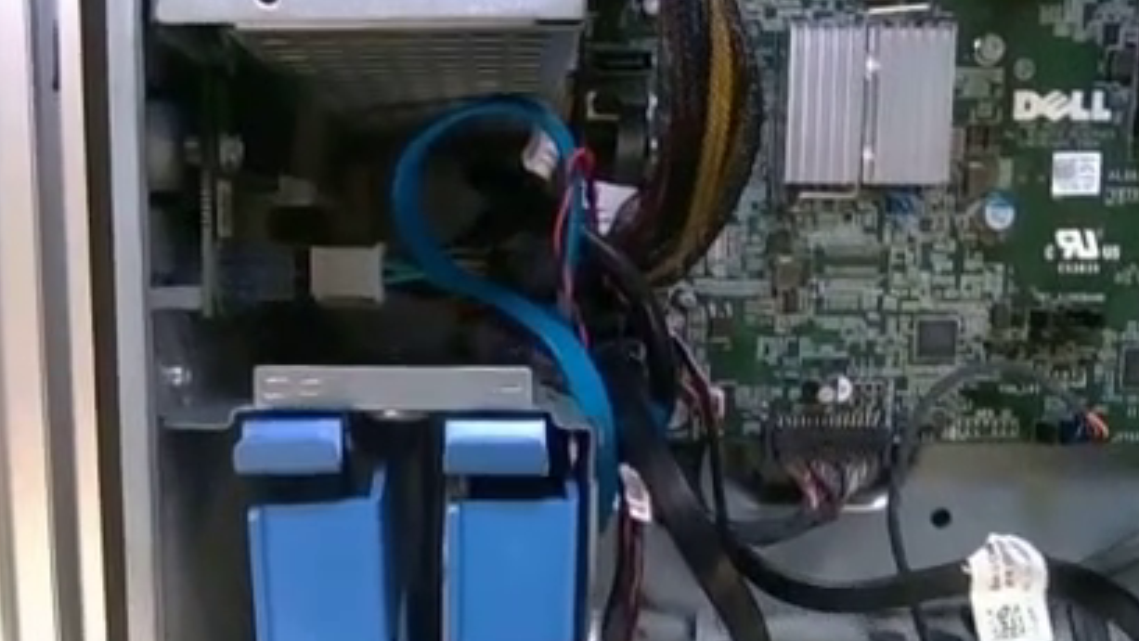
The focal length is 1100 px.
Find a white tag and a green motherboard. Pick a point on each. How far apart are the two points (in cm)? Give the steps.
White tag: at (1012, 611), depth: about 30.8 cm
Green motherboard: at (1109, 241), depth: about 29.8 cm
Offset in the image plane: about 10.5 cm
Depth offset = 30.8 - 29.8 = 1.0 cm
Total distance = sqrt(offset in the image plane^2 + depth offset^2) = sqrt(10.5^2 + 1.0^2) = 10.5 cm
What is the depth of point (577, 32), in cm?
16.2
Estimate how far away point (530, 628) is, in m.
0.178
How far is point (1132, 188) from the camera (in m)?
0.295
